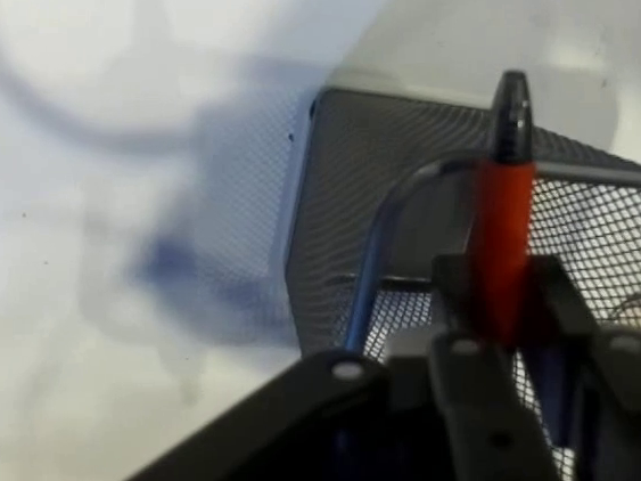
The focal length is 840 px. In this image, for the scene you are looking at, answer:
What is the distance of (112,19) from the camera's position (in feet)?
0.792

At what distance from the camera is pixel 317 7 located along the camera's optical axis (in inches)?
9.96

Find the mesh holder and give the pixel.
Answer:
(352, 197)

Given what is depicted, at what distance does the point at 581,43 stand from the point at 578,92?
0.017 m

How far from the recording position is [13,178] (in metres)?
0.255

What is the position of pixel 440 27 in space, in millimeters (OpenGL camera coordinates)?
(38, 68, -265)

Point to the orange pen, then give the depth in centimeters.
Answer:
[503,225], 15.1 centimeters

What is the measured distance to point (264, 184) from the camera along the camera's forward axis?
0.899 ft

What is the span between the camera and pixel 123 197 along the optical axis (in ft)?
0.870

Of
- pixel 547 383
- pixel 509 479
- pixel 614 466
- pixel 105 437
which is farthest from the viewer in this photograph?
pixel 105 437

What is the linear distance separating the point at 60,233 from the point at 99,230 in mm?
12

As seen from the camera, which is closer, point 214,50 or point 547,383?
point 547,383

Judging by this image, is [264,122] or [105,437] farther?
[105,437]

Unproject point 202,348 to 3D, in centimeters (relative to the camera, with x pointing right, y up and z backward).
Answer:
(-4.1, -3.8, -29.6)

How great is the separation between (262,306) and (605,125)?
0.138 metres

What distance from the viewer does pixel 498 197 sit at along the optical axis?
0.150 meters

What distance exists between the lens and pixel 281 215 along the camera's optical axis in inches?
11.04

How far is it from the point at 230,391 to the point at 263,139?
96 mm

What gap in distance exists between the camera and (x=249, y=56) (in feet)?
0.837
